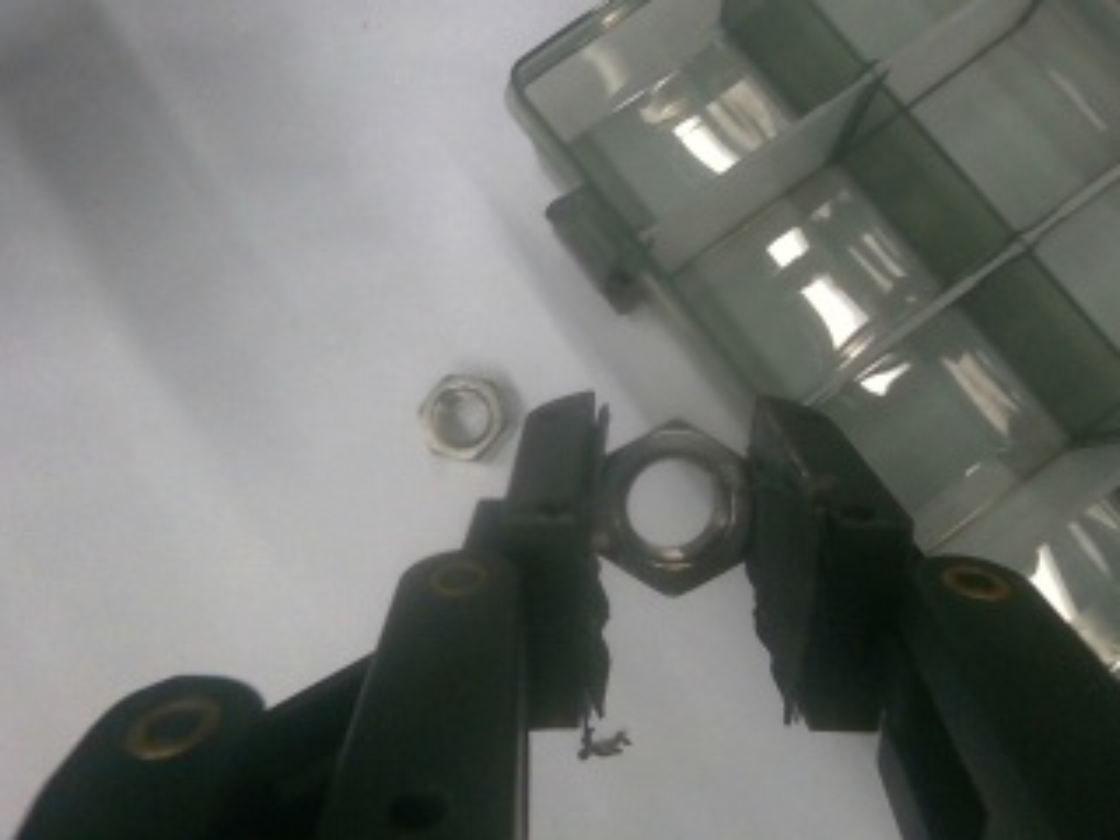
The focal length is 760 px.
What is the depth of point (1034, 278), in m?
0.16
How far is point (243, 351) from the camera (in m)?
0.20
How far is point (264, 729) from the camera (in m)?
0.06
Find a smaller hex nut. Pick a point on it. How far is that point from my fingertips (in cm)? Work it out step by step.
Where the fingertips would meet: pixel (657, 463), depth: about 11.2 cm
Smaller hex nut: pixel (463, 418), depth: about 19.9 cm
Forward = object depth - fingertip depth = 19.9 - 11.2 = 8.7 cm
Right of the fingertips: about -4.4 cm
Down from the fingertips: about -0.7 cm
Total distance = sqrt(forward^2 + right^2 + down^2) = sqrt(8.7^2 + (-4.4)^2 + (-0.7)^2) = 9.8 cm
